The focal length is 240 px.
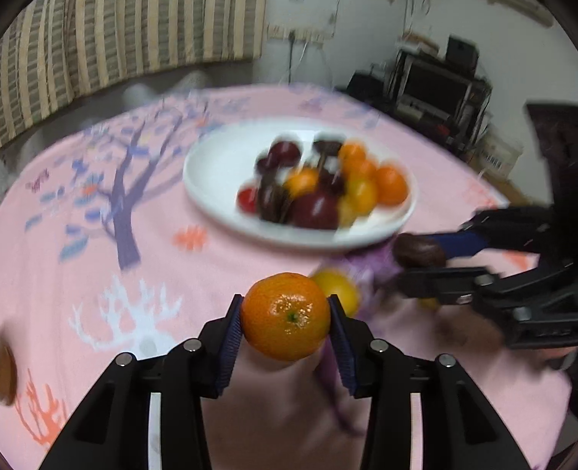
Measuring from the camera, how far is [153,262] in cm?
16.9

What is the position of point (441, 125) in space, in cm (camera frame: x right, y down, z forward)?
(73.2, -53.4, 86.7)

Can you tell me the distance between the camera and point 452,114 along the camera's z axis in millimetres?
992

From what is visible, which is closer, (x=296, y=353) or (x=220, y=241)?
(x=296, y=353)

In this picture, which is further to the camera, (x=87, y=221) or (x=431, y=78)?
(x=431, y=78)

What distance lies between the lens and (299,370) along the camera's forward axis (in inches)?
5.02

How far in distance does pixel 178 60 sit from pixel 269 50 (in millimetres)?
453

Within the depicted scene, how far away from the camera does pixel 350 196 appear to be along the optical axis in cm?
20.9

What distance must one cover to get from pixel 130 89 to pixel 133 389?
42.06 inches

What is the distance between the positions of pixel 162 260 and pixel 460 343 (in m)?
0.257

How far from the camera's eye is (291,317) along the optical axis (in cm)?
9.2

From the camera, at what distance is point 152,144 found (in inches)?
12.41

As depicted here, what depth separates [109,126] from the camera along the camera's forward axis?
0.379 m

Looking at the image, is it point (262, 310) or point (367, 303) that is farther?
point (367, 303)

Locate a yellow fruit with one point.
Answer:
(336,288)

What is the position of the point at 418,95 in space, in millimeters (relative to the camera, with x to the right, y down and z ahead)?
(829, -900, 1139)

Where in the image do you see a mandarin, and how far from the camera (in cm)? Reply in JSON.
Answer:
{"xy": [286, 317], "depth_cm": 9.2}

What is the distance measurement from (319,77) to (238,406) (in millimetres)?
1418

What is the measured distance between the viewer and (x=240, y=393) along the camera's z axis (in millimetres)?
114
